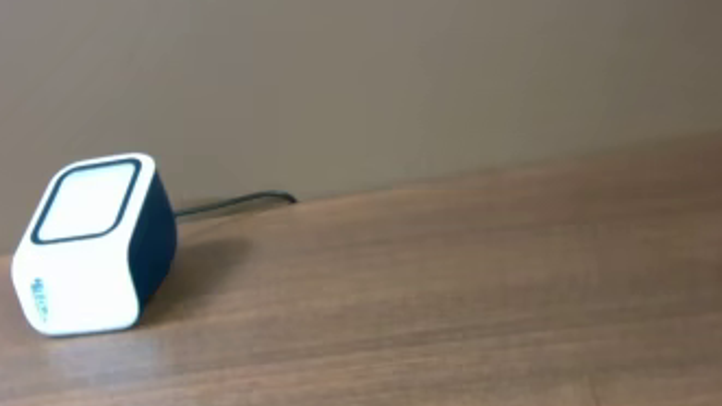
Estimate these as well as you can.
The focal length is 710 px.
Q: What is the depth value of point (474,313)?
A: approximately 42.5 cm
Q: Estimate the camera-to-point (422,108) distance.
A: approximately 59.5 cm
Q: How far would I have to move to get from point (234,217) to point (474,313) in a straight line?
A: approximately 28.7 cm
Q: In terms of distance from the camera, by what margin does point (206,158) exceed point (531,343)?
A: approximately 24.1 cm
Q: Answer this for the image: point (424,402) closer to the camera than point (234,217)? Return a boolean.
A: true
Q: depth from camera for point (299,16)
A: approximately 57.0 cm
